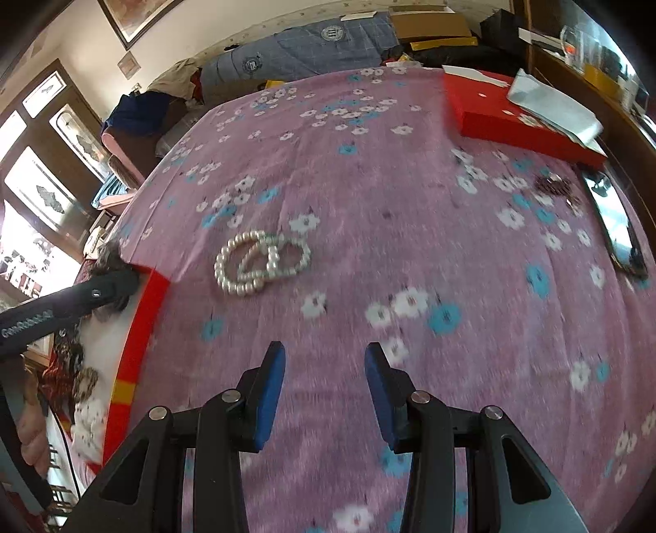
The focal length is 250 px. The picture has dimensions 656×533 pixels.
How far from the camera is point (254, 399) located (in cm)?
7.7

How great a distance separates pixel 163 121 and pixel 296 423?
2.027m

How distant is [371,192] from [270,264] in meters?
0.115

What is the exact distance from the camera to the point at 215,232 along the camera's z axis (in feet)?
0.850

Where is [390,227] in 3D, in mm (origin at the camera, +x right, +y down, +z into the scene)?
(55, -46, 201)

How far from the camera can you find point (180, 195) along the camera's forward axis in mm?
330

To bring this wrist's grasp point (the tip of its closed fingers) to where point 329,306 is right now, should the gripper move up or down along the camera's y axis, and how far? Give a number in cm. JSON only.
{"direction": "up", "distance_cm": 2.0}

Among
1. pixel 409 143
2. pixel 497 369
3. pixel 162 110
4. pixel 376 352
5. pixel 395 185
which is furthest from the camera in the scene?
pixel 162 110

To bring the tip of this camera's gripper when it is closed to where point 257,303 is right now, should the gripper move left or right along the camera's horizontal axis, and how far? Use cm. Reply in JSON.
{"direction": "left", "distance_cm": 5.6}

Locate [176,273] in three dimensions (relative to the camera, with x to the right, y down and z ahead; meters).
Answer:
(-0.164, -0.010, 0.247)

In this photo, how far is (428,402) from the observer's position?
71 mm

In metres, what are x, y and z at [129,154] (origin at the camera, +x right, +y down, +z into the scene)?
(-1.320, -0.873, 1.154)

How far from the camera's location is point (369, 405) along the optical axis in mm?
145

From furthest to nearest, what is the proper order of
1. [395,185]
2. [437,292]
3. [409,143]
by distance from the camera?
[409,143]
[395,185]
[437,292]

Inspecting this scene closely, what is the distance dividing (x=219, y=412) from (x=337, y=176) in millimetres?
240

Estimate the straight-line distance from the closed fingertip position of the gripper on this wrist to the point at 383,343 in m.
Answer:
0.050

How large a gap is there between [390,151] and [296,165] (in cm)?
11.1

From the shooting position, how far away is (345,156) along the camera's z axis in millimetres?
261

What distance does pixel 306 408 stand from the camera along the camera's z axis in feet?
0.506

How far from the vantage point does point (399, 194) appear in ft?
0.706

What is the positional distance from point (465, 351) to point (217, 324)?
0.195 metres

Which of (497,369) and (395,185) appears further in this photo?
(395,185)

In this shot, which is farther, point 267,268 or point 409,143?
point 409,143

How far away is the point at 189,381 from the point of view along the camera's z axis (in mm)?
184

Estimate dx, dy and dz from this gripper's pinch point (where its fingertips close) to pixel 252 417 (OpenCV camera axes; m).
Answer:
(-0.024, 0.006, -0.059)

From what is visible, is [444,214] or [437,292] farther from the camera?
[444,214]

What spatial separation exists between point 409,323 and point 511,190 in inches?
6.93
